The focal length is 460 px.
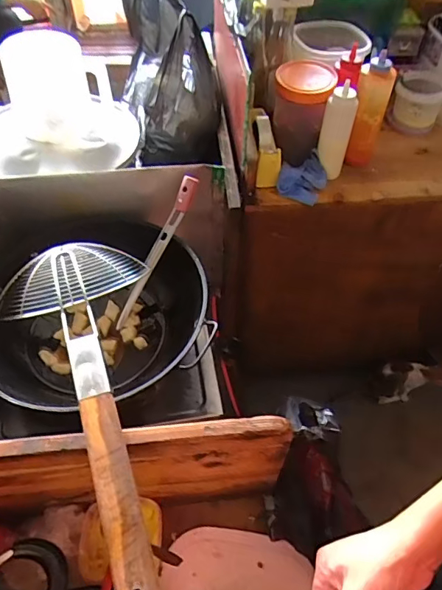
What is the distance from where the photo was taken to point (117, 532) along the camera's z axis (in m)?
0.398

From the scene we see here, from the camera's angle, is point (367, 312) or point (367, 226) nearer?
point (367, 226)

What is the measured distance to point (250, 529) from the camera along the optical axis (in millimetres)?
656

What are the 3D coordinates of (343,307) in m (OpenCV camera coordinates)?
(0.343, 0.034, 1.290)

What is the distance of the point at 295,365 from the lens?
1.465 metres

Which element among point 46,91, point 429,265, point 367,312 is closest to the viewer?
point 46,91

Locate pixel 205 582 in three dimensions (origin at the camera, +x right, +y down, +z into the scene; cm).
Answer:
(-2.1, 38.5, 61.6)

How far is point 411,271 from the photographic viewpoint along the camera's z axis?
3.917 ft

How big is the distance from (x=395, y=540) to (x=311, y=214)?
727 mm

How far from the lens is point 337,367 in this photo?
150.2 cm

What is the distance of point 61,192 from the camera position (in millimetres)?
768

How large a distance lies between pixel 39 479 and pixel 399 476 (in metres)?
1.217

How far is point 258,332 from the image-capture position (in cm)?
133.4

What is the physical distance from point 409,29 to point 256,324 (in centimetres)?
86.7

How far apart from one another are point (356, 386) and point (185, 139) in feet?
3.331

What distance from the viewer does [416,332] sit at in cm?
135.8

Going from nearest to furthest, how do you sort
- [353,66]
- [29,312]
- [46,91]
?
[29,312], [46,91], [353,66]

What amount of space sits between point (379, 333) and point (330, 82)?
2.434ft

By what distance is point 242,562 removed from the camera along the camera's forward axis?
63.6cm

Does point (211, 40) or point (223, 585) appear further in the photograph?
point (211, 40)

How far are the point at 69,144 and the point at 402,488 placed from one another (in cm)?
130.2

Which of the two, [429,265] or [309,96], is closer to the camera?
[309,96]

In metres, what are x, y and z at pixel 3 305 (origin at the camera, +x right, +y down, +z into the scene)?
(-0.290, 0.014, 0.613)
